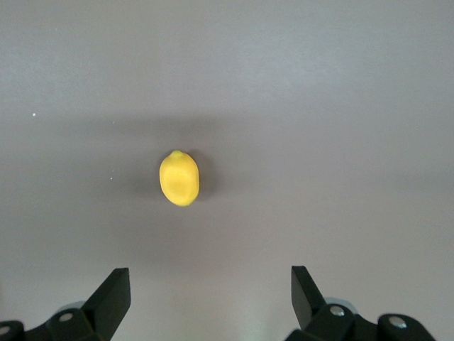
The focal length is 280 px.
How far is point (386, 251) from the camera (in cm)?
50.0
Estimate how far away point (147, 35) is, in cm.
41.0
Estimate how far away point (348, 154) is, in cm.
45.2
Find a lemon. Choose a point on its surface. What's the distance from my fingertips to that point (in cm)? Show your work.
Where the fingertips would meet: pixel (210, 271), depth ≈ 16.4 cm
Lemon: pixel (179, 170), depth ≈ 41.1 cm
Ahead = object depth − fingertip depth = 41.1 − 16.4 = 24.7 cm
Right of the fingertips ≈ -6.3 cm
Down from the fingertips ≈ -6.1 cm
Straight-line distance = √(ahead² + right² + down²) = √(24.7² + (-6.3)² + (-6.1)²) = 26.2 cm
